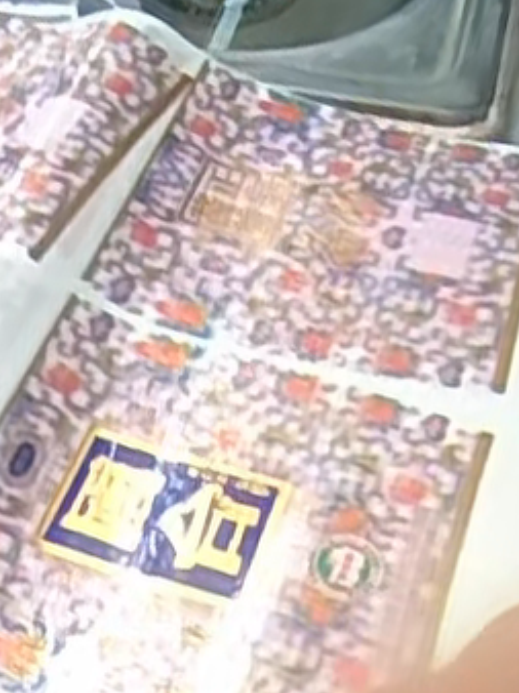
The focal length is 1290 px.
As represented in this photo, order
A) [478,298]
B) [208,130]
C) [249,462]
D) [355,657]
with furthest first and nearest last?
[208,130] → [478,298] → [249,462] → [355,657]

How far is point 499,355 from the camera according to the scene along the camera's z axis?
1.402ft

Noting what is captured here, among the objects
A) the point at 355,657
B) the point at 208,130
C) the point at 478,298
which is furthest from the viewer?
the point at 208,130

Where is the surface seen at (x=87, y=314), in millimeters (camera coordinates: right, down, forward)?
(-58, -11, 431)

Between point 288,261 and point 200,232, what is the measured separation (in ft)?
0.111

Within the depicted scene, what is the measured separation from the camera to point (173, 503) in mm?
394

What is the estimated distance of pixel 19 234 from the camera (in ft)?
1.424

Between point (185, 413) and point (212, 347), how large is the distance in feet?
0.092

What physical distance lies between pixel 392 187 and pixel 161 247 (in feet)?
0.299

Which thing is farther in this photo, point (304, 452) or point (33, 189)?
point (33, 189)

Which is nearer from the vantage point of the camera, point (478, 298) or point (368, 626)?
point (368, 626)

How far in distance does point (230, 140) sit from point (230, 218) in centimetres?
4.4

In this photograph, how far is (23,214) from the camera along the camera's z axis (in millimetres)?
440

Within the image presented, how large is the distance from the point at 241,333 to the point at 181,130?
99mm

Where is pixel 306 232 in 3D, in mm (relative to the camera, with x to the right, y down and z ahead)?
(17, -41, 470)

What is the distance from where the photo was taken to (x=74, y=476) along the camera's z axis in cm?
40.0

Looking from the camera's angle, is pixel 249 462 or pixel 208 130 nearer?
pixel 249 462

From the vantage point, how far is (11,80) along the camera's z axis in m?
0.510

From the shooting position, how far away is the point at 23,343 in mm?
406

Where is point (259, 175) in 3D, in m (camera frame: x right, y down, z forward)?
(0.000, -0.065, 0.490)

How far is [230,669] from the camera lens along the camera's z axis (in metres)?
0.358

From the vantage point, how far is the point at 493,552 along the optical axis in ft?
1.253

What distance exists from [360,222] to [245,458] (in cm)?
11.2
